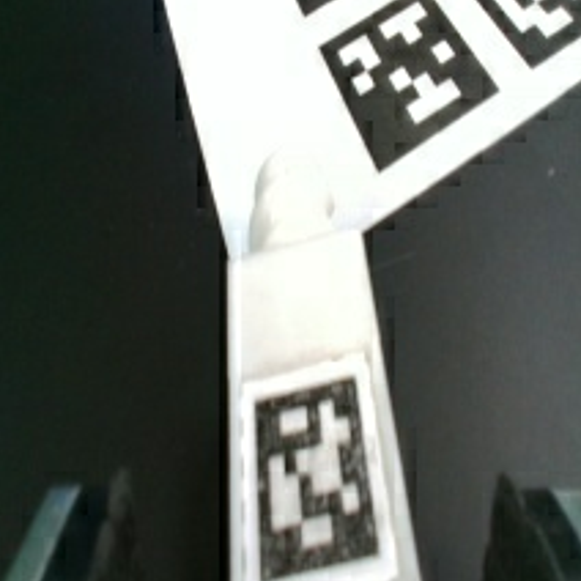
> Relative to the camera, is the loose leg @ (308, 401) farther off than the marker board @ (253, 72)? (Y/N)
N.
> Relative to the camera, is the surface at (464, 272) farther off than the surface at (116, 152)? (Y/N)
N.
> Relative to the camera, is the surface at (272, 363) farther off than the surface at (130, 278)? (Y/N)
N.
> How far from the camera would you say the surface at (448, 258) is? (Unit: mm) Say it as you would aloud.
One hundred twenty-seven millimetres.
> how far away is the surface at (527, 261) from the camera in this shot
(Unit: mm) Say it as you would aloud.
One hundred twenty-four millimetres.
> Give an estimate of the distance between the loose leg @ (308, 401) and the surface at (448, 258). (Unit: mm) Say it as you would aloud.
Sixty-six millimetres.
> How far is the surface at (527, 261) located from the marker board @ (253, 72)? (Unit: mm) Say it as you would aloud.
One hundred six millimetres.
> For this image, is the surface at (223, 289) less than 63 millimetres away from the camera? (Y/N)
N.
